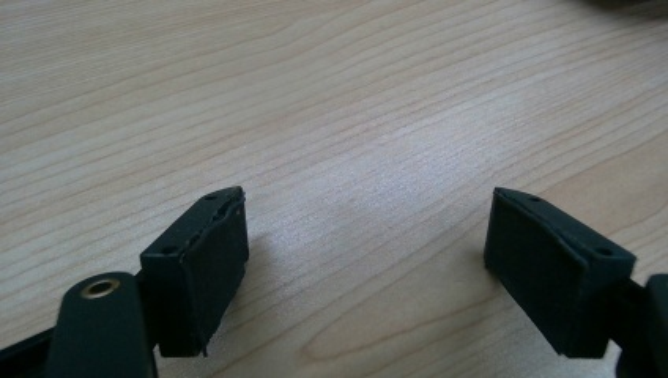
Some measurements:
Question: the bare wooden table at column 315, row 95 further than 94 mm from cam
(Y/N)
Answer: Y.

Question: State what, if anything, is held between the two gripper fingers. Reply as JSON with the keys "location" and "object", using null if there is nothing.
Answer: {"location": "between the gripper fingers", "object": null}

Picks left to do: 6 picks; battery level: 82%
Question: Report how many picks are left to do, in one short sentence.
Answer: There are 6 picks left to do.

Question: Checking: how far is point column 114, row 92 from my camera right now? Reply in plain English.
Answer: Along the camera's viewing axis, point column 114, row 92 is 138 mm out.

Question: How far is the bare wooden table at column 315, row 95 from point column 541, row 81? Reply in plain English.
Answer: In the real scene, the bare wooden table at column 315, row 95 and point column 541, row 81 are separated by 94 mm, point to point.

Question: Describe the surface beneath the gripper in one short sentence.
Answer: It is a light surface with a wood-grain pattern.

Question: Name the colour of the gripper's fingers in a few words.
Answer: Black

